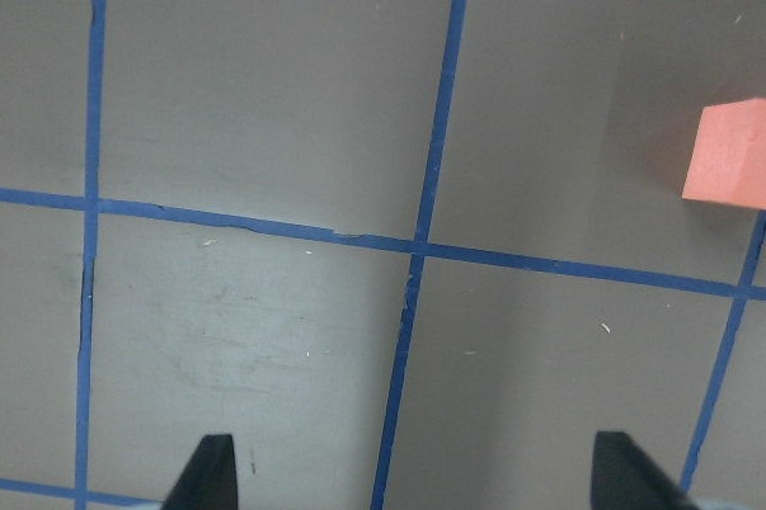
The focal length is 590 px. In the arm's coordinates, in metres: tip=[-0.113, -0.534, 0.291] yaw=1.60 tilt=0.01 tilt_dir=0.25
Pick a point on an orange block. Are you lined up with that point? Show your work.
Orange block: at (728, 165)
Going straight down, the gripper lands at: (393, 271)
Error right in the image ~ 0.212 m
Error up in the image ~ 0.072 m
Image right, in the arm's axes = (cos(yaw), sin(yaw)) = (cos(1.60), sin(1.60)) = (-0.029, 1.000)
Image up, in the arm's axes = (-sin(yaw), cos(yaw)) = (-1.000, -0.029)
Move = error right * image right + error up * image up = 0.212 * (-0.029, 1.000) + 0.072 * (-1.000, -0.029) = (-0.078, 0.210) m
Goal = tip + move = (-0.113, -0.534) + (-0.078, 0.210) = (-0.191, -0.324) m
Distance to move = sqrt((-0.078)**2 + 0.210**2) = 0.224 m
Lined up (within 0.02 m)? 0.224 >= 0.02, so no
